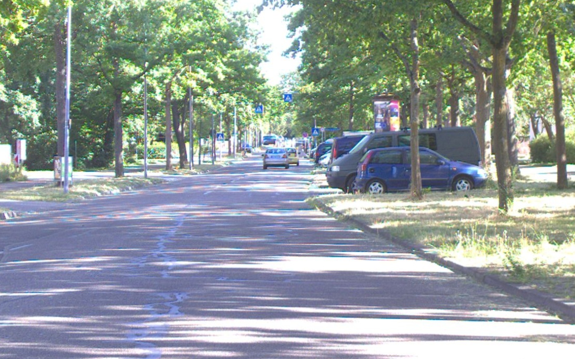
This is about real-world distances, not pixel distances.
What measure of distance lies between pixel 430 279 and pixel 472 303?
2913 millimetres

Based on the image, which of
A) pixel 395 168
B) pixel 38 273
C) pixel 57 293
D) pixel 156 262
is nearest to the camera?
pixel 57 293

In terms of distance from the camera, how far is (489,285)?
1965cm

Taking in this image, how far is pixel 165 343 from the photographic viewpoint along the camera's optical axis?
1351 centimetres

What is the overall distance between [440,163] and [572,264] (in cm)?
2949

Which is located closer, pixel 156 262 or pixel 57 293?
pixel 57 293

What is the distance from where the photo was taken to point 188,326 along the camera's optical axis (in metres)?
14.8

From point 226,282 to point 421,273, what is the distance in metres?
2.83

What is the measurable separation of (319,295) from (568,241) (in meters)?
8.35

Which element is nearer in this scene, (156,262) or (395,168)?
(156,262)

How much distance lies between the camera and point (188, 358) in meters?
12.5

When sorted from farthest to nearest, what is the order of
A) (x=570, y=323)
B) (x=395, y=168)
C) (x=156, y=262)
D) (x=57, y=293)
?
(x=395, y=168) → (x=156, y=262) → (x=57, y=293) → (x=570, y=323)

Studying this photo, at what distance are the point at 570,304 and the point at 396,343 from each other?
3.58 m

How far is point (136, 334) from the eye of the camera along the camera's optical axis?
14249 millimetres

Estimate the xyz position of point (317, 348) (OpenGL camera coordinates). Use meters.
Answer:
(0.22, -1.25, -13.40)

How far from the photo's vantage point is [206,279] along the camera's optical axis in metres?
19.8

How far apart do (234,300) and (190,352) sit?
434 cm

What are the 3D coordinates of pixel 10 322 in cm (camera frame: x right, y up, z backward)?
(-237, -121, -1529)

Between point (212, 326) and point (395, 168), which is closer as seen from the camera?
point (212, 326)

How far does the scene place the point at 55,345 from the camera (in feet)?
44.0

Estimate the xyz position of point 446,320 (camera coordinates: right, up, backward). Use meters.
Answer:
(1.37, -1.21, -15.58)

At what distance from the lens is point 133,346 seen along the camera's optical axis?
13413 mm

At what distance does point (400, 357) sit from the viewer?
42.7ft
